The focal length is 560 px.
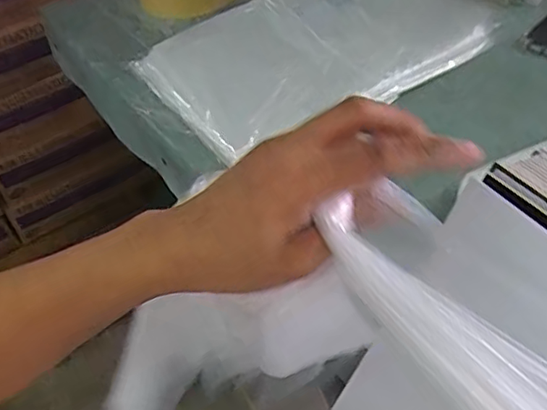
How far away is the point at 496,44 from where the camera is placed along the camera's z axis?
0.623 metres

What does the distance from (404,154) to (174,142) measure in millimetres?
378

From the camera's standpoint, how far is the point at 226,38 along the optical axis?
0.672 m

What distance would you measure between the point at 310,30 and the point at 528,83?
0.252m

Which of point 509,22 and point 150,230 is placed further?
point 509,22

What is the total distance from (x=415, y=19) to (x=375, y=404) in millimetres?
519

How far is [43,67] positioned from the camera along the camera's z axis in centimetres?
123.6

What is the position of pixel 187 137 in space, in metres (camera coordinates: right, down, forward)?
(-0.089, -0.069, 0.567)

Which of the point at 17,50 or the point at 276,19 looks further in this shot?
the point at 17,50

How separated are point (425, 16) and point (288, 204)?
0.556 metres

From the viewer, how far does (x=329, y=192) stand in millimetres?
236

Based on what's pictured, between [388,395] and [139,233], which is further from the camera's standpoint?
[388,395]

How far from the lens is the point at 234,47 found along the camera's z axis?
2.232 feet

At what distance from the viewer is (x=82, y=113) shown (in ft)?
4.294

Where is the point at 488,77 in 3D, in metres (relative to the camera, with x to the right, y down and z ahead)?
(0.221, -0.133, 0.594)

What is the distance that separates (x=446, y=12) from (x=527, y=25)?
10.4cm

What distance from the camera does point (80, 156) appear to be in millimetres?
1309

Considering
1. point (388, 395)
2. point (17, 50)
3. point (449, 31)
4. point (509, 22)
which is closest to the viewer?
point (388, 395)

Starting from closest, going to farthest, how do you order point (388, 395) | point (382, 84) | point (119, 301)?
point (119, 301) < point (388, 395) < point (382, 84)

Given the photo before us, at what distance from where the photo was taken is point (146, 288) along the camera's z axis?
0.847 feet

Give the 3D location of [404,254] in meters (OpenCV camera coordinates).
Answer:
(0.058, 0.022, 0.252)

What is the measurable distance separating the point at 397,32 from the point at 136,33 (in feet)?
1.115

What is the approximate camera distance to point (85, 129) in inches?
51.54
